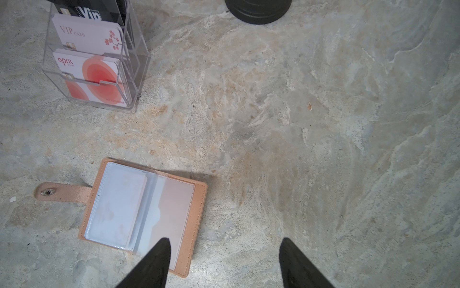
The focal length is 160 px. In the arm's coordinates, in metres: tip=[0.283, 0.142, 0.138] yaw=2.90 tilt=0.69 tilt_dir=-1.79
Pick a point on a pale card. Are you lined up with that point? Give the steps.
Pale card: pixel (117, 204)
Where the gripper would land if lowered vertically: (225, 215)
Offset right in the picture ≈ -0.148 m
Offset up in the picture ≈ 0.011 m
Picture right, in the arm's axes = (cos(yaw), sin(yaw)) = (cos(2.90), sin(2.90)) = (-0.971, 0.239)
Picture up, in the arm's axes = (-sin(yaw), cos(yaw)) = (-0.239, -0.971)
Move = offset right × picture right + offset up × picture up = -0.148 × (-0.971, 0.239) + 0.011 × (-0.239, -0.971) = (0.141, -0.046) m
Target = tip + move = (0.283, 0.142) + (0.141, -0.046) = (0.424, 0.096) m
Distance to move = √(0.141² + (-0.046)²) = 0.148 m
Lined up (within 0.02 m)? 0.148 ≥ 0.02, so no
